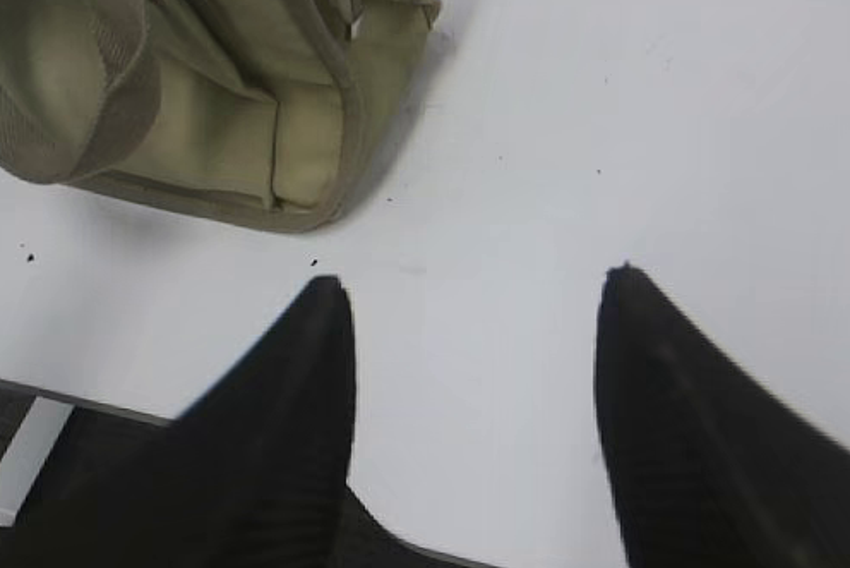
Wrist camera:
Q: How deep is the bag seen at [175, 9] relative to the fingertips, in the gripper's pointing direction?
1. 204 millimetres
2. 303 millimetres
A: 1.
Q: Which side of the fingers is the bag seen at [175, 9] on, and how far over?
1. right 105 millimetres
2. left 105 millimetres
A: 2.
